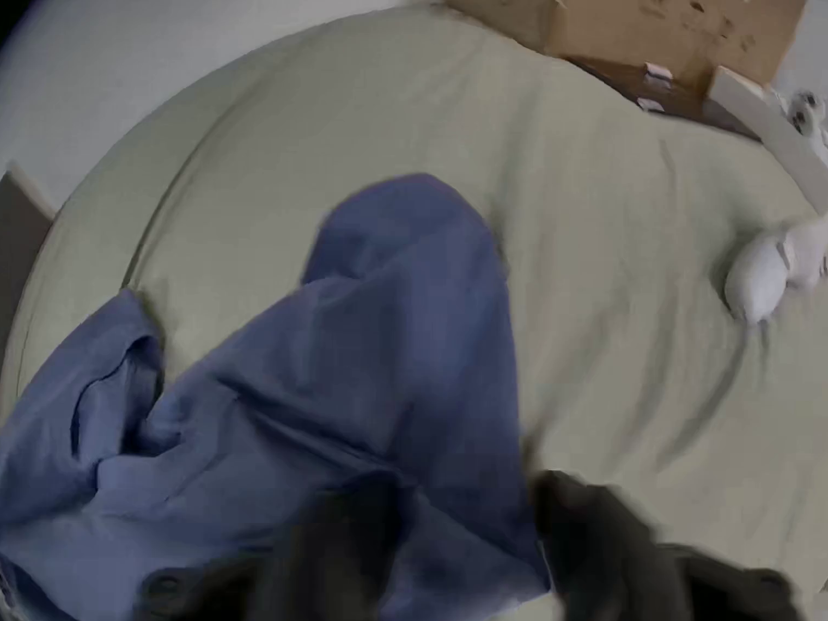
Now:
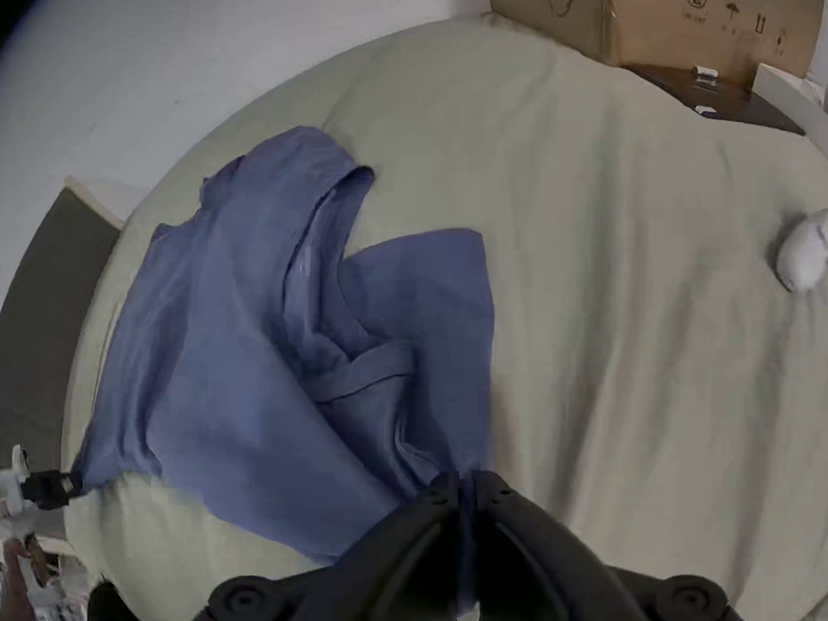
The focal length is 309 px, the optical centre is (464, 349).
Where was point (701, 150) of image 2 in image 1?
[640, 146]
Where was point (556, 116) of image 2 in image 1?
[466, 101]
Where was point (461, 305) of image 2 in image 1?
[292, 341]
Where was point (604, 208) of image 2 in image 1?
[498, 209]
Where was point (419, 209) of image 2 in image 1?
[277, 213]
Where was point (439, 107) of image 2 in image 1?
[340, 93]
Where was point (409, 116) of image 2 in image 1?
[305, 104]
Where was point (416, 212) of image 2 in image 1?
[273, 217]
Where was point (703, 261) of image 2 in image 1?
[628, 280]
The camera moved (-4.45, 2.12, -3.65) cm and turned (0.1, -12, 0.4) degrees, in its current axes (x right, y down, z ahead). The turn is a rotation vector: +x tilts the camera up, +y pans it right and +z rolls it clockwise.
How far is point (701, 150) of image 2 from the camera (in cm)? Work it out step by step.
Same point in image 1: (640, 146)
Lens distortion: too large to triangulate
Depth ≈ 18.4 cm
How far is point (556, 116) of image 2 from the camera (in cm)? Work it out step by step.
Same point in image 1: (466, 101)
Lens distortion: too large to triangulate
Depth ≈ 22.2 cm
